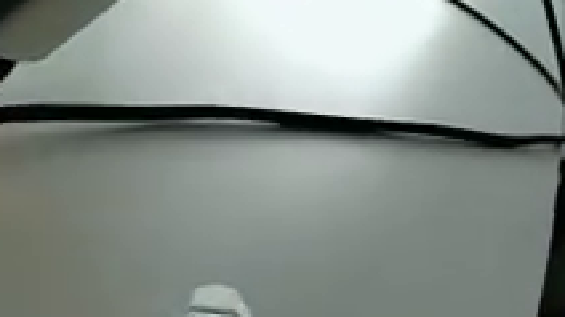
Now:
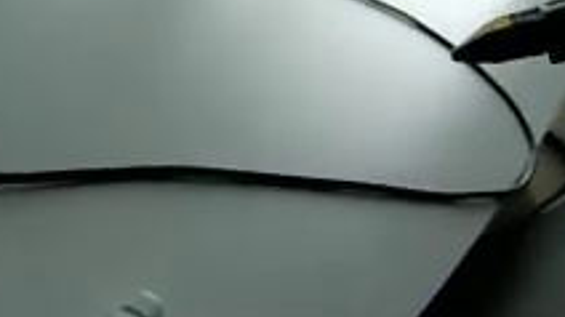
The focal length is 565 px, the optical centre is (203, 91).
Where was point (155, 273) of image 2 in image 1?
[189, 261]
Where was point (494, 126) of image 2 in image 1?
[513, 74]
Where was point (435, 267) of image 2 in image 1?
[522, 224]
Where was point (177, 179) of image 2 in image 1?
[191, 125]
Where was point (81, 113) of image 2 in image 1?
hidden
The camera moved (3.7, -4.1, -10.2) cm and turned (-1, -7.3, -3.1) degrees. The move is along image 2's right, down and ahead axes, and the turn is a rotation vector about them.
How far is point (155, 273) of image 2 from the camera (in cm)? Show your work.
Match in image 1: (189, 261)
Lens distortion: too large to triangulate
Depth by eye ≈ 26.6 cm
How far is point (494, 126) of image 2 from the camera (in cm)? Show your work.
Match in image 1: (513, 74)
Lens distortion: too large to triangulate
Depth by eye ≈ 50.2 cm
